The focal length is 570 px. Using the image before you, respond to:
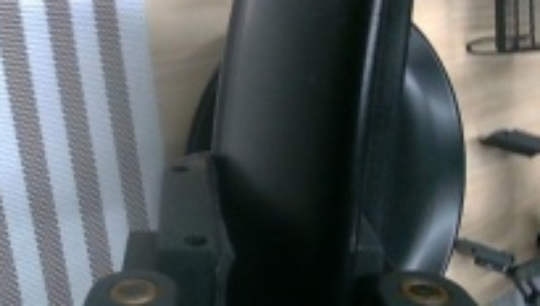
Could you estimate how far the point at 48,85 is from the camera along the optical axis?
0.24 meters

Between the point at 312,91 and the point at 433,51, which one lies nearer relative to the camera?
the point at 312,91

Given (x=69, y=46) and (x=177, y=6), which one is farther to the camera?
(x=177, y=6)

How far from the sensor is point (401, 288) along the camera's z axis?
7.6 cm

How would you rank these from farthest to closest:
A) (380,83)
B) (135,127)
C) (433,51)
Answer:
(433,51), (135,127), (380,83)

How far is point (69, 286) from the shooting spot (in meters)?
0.26

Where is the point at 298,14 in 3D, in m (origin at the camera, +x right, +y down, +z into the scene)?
(0.004, -0.019, 0.079)

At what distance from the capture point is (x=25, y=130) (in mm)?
237

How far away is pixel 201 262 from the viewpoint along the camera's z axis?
7.8 centimetres

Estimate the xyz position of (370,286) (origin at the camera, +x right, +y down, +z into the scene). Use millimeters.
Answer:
(13, 18, 79)

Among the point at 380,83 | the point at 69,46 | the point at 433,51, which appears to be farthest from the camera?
the point at 433,51

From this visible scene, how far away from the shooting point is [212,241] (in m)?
0.08

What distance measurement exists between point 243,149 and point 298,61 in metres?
0.02

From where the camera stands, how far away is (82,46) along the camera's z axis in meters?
0.25

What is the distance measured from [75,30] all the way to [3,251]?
0.339 feet

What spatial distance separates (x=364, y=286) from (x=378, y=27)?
3.4 centimetres

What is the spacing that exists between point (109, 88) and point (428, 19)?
0.25 meters

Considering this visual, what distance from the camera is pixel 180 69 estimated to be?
287mm

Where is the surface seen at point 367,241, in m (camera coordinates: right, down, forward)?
(0.013, 0.012, 0.079)

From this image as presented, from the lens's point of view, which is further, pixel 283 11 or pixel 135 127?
pixel 135 127

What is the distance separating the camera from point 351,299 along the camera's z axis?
3.06 inches

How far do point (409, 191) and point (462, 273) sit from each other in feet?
0.40
